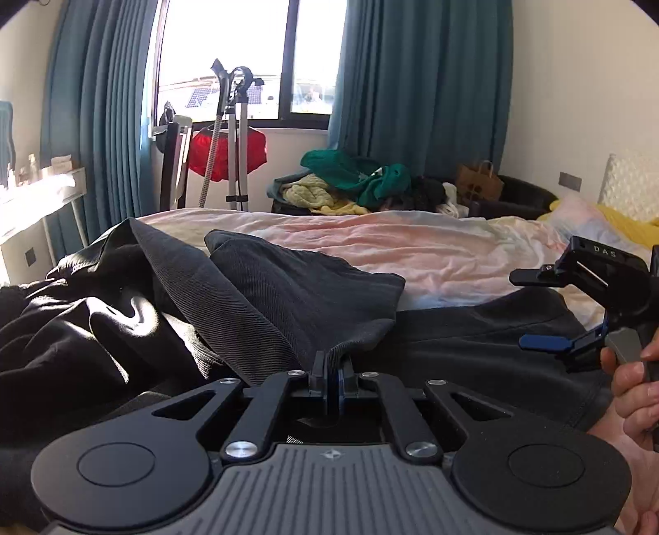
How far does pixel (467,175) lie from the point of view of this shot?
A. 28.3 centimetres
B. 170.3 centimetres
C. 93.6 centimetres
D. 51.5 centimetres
B.
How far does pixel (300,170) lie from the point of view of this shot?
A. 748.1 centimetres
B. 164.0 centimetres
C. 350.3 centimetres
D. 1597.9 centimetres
B.
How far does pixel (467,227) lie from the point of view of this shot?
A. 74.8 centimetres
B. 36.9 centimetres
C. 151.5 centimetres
A.
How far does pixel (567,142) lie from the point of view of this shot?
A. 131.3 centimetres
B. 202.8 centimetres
A.
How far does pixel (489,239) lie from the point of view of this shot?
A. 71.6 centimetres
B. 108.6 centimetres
A.
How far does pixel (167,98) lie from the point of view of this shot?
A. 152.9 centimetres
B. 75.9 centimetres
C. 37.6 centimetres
A.
